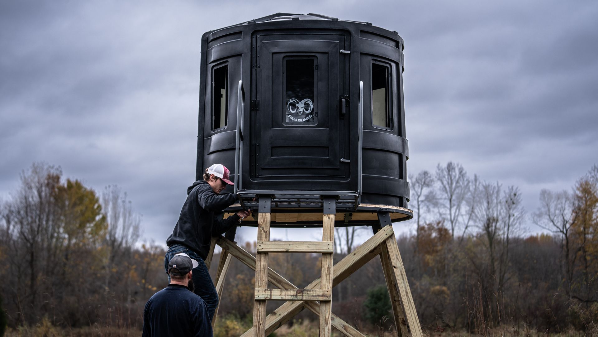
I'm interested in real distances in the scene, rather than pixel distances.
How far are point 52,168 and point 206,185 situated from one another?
3584 cm

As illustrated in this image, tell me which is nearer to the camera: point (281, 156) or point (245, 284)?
point (281, 156)

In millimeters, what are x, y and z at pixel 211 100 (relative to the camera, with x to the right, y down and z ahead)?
(-1230, -953, 8055)

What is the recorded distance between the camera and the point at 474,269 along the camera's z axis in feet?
83.8

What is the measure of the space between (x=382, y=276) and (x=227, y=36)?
27710mm

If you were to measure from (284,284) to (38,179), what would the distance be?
1226 inches

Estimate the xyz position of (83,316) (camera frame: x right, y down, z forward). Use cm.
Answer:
(-978, 672, 2616)

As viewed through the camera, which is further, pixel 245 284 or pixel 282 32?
pixel 245 284

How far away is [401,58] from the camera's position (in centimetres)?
818

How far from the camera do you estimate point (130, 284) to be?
122ft

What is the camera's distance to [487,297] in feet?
35.3

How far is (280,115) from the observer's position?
7.29 metres

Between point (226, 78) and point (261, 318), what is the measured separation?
131 inches

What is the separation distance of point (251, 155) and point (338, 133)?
1129mm

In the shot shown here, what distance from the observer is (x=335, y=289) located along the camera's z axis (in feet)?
137

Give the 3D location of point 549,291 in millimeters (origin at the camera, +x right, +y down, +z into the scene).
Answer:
(11189, 5515, 25766)

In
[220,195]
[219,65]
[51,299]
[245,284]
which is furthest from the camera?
[245,284]

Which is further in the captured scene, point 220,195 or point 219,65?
point 219,65

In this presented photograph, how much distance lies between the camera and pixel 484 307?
18.2 m

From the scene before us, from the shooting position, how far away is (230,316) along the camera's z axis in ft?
86.9

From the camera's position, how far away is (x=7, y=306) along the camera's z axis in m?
27.1

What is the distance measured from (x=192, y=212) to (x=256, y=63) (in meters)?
2.08

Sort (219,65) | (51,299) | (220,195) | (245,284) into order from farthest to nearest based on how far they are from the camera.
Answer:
(245,284) → (51,299) → (219,65) → (220,195)
